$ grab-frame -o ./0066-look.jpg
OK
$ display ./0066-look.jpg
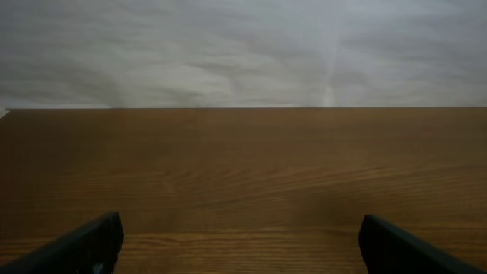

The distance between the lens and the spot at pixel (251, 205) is 344mm.
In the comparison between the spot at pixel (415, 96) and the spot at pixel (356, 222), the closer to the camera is the spot at pixel (356, 222).
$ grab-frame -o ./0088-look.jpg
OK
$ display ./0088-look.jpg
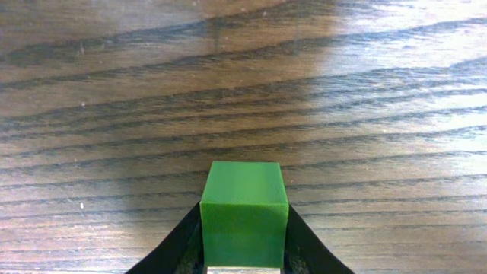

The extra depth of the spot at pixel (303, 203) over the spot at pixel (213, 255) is 38mm.
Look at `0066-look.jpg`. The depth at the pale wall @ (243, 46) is 573mm.
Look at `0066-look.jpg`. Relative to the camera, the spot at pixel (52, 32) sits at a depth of 545mm.
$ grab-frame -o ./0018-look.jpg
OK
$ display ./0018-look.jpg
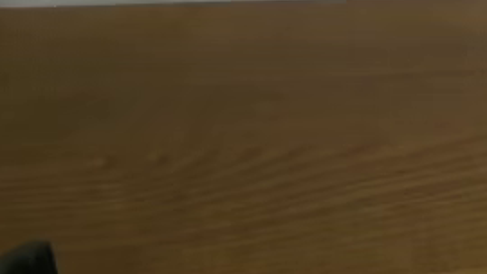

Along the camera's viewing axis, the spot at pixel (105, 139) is 443mm out.
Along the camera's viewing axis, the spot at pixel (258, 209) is 370mm out.
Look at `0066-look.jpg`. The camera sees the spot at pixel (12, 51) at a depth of 561mm.
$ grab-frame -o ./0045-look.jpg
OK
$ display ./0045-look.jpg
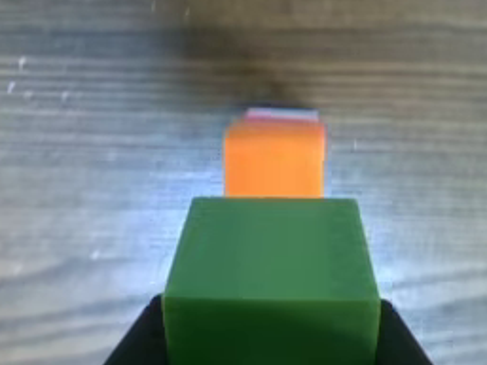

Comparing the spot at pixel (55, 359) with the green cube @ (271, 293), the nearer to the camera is the green cube @ (271, 293).
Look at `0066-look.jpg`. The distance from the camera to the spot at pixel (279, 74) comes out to 610mm.
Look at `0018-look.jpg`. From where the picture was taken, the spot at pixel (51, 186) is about 406mm away.
